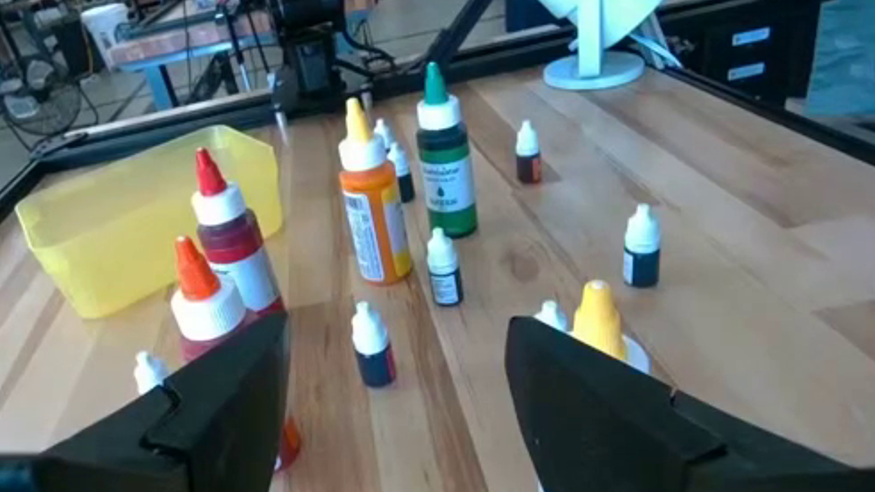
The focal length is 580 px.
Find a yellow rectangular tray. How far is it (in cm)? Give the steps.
Pixel: (139, 223)
Endpoints: (41, 266), (277, 165)
Size in the image = sqrt((277 - 41)**2 + (266 - 165)**2) = 257 px
Physical size ~ 18.5 cm
Distance = focal length * physical size / size in the image = 580 * 18.5 / 257 = 41.8 cm
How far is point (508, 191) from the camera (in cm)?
45.9
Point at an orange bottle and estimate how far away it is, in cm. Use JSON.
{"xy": [375, 200], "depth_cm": 35.2}
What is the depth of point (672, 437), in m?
0.063
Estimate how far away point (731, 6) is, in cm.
72.2
